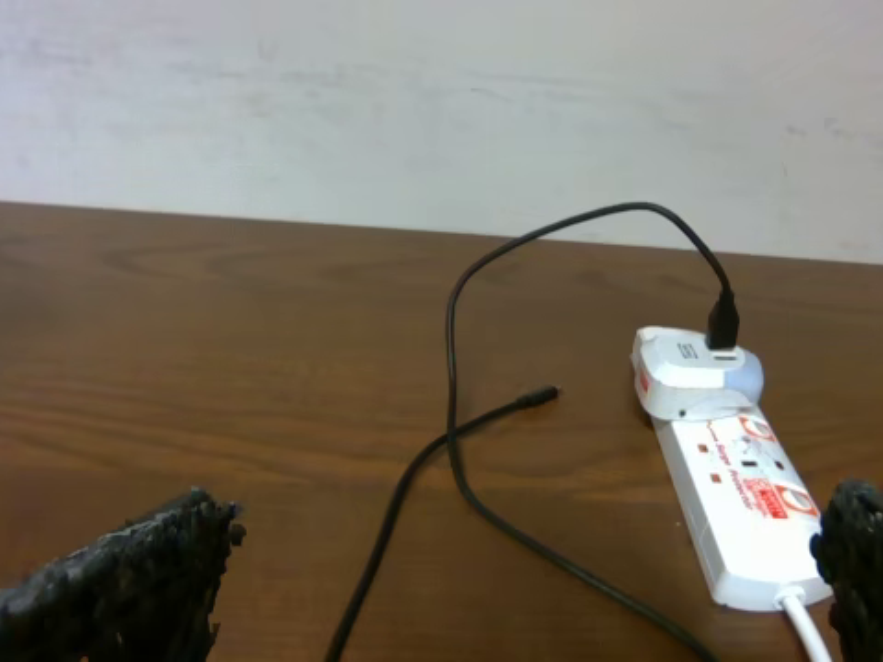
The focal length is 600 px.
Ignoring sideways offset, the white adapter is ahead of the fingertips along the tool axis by 154 mm.
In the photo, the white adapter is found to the right of the gripper.
